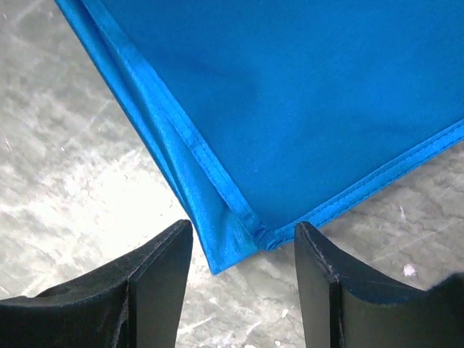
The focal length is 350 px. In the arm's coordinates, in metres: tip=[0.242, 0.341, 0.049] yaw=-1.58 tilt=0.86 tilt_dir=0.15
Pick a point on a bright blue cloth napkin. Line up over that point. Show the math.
Bright blue cloth napkin: pixel (294, 95)
Spot straight below the gripper: (254, 221)
Gap right in the picture ≈ 0.019 m
Gap up in the picture ≈ 0.062 m
Picture right, in the arm's axes = (cos(yaw), sin(yaw)) = (cos(-1.58), sin(-1.58)) = (-0.009, -1.000)
Picture up, in the arm's axes = (-sin(yaw), cos(yaw)) = (1.000, -0.009)
Move = gap right × picture right + gap up × picture up = 0.019 × (-0.009, -1.000) + 0.062 × (1.000, -0.009) = (0.062, -0.020) m
New position = tip + move = (0.242, 0.341) + (0.062, -0.020) = (0.304, 0.321) m
Length of the move = √(0.062² + (-0.020)²) = 0.065 m
Lined up to begin with (within 0.02 m)? 0.065 ≥ 0.02, so no
